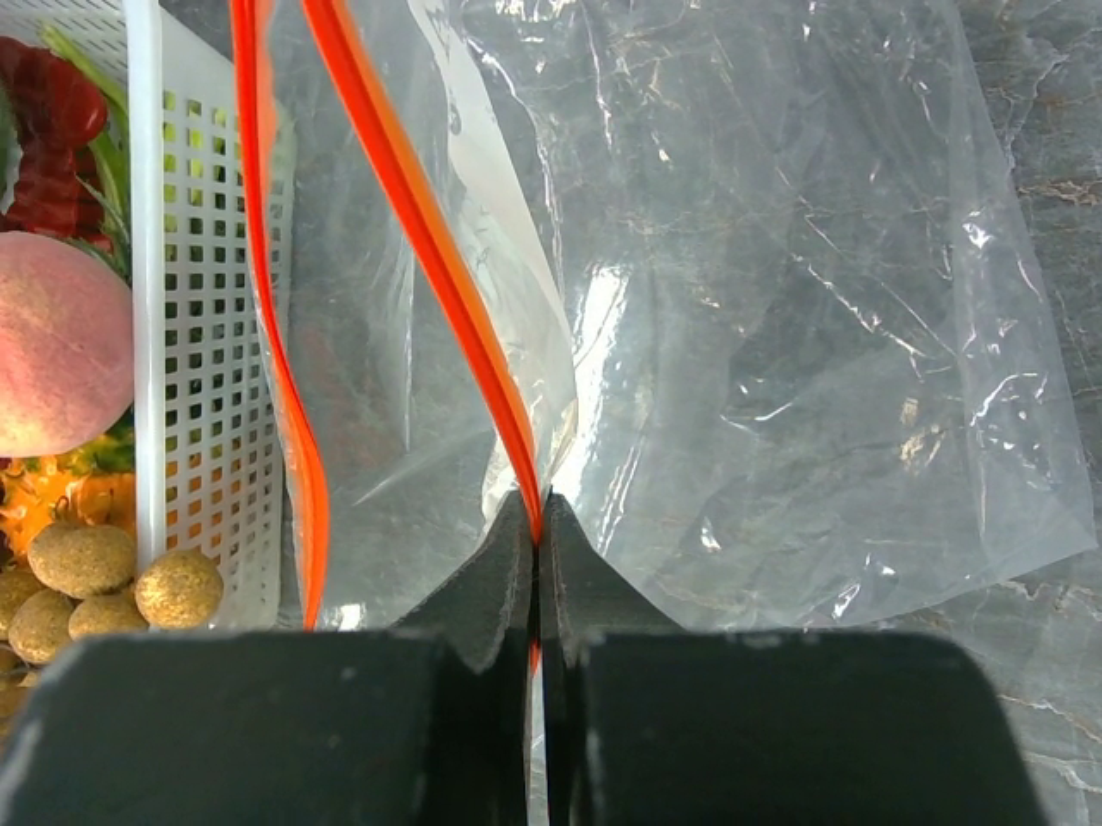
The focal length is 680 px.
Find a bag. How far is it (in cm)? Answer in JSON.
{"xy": [779, 348], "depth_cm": 24.6}
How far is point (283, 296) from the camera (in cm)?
32.5
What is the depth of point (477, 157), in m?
0.283
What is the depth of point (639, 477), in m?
0.276
